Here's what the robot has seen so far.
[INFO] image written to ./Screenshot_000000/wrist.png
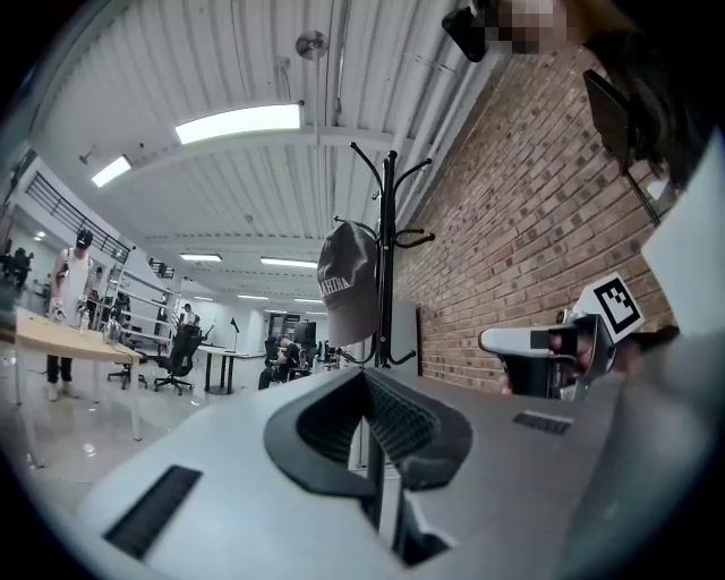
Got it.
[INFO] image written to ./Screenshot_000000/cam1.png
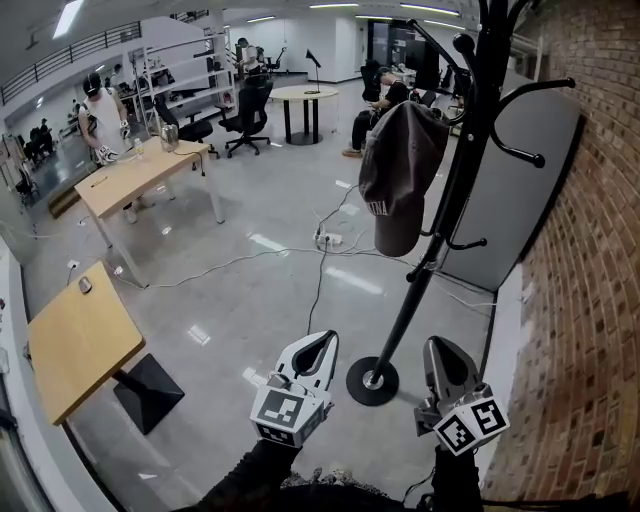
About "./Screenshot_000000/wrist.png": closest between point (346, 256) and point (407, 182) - Point (346, 256)
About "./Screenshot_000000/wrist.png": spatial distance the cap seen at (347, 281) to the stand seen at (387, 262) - 0.18 metres
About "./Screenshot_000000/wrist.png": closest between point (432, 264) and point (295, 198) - Point (432, 264)
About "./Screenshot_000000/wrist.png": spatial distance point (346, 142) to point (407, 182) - 0.70 metres
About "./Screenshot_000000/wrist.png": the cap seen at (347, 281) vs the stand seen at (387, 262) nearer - The cap
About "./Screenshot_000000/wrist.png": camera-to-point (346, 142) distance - 1.23 metres
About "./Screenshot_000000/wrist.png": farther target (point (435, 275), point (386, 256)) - Point (435, 275)
